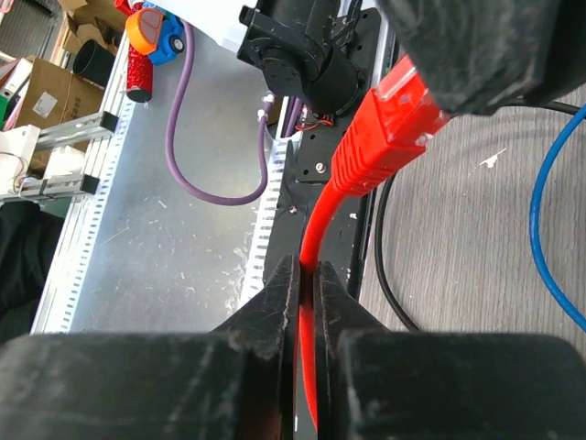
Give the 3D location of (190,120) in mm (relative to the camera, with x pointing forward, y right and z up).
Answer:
(588, -148, 145)

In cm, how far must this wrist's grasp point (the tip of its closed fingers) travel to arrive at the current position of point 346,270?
22.2

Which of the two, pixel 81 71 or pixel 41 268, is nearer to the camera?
pixel 41 268

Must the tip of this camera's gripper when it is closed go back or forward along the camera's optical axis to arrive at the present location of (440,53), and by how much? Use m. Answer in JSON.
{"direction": "back", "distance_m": 0.102}

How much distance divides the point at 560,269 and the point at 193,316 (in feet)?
1.226

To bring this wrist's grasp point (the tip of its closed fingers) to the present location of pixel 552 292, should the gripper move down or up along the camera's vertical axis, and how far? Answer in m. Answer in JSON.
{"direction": "down", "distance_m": 0.030}

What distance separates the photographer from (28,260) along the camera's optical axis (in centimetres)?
102.2

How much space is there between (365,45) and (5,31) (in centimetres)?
322.9

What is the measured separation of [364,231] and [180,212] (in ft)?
0.908

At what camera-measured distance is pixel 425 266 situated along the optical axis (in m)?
0.326

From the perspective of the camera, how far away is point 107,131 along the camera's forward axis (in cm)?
72.0

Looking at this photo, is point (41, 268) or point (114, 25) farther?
point (114, 25)

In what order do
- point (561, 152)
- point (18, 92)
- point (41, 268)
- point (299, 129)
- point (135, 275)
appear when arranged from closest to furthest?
point (561, 152)
point (299, 129)
point (135, 275)
point (41, 268)
point (18, 92)

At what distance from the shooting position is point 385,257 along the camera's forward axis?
35.0 cm

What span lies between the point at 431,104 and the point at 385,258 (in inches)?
11.73

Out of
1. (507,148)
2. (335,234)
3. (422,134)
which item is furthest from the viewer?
(335,234)

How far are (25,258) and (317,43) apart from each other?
1.016 metres

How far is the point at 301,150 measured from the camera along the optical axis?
0.429m

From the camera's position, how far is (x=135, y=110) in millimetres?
701

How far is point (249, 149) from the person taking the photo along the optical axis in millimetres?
492

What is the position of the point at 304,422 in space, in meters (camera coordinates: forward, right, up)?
(0.349, 0.010, -0.179)

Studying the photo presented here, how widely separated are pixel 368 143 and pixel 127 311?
0.551 m

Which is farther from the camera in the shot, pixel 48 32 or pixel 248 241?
pixel 48 32

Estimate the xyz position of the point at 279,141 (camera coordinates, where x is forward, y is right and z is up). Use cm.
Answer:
(46.6, -1.5, 9.2)

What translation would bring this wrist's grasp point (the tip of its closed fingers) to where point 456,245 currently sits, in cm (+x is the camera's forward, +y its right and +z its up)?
(16.6, 12.7, -0.3)

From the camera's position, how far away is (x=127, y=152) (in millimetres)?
676

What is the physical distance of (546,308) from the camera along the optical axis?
266 millimetres
